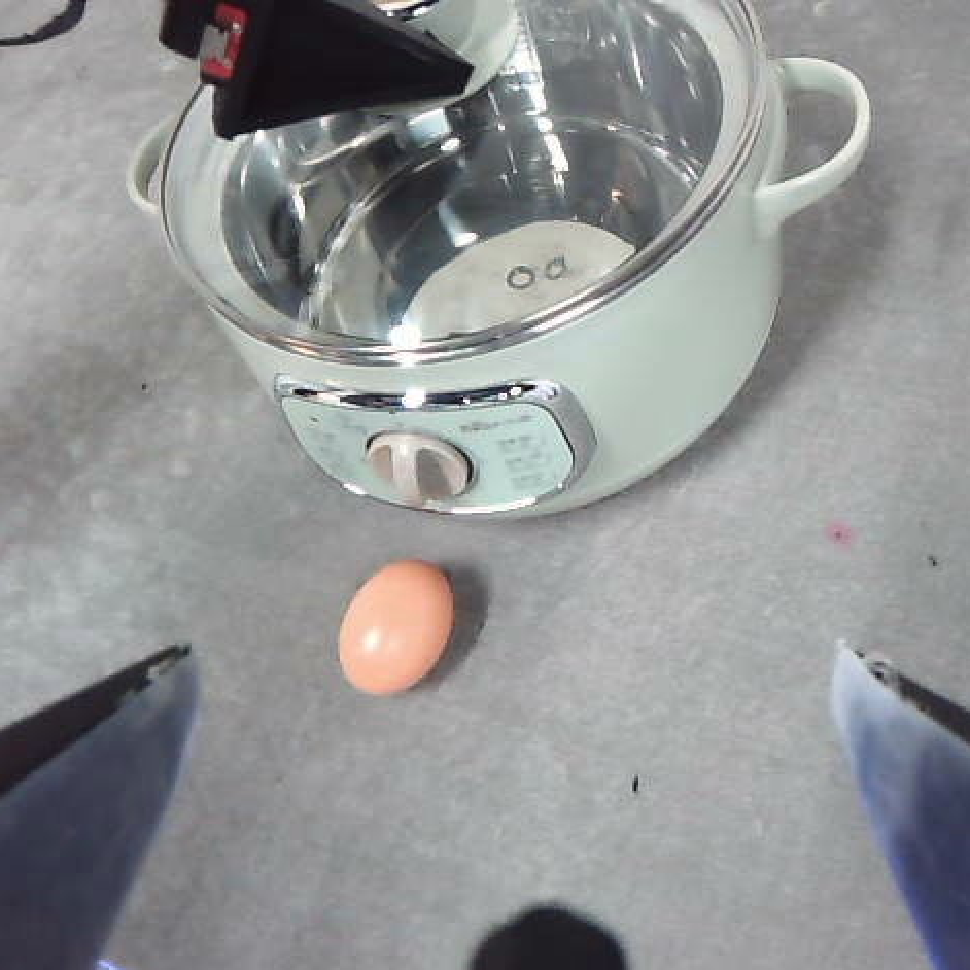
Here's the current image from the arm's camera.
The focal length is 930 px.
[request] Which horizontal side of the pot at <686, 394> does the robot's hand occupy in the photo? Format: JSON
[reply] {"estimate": "left"}
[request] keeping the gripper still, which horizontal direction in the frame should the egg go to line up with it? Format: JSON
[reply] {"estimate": "right"}
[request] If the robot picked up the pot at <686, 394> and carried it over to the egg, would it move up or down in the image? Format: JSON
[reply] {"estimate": "down"}
